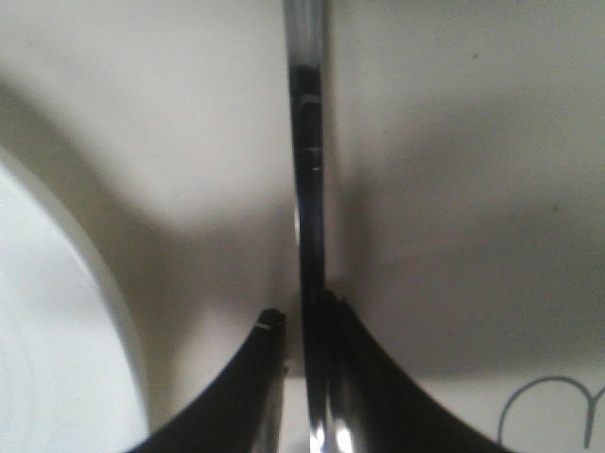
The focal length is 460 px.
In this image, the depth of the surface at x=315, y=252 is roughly 12.2 centimeters.
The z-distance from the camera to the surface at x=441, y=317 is 12.5 centimeters.
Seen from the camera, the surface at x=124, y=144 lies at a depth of 11.7 centimeters.
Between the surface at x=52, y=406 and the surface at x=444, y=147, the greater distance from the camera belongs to the surface at x=52, y=406.
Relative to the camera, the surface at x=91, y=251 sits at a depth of 11.2 centimeters.
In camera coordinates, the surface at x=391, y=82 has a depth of 11.2 centimeters.
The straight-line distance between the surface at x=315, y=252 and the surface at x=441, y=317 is 3.9 centimeters.
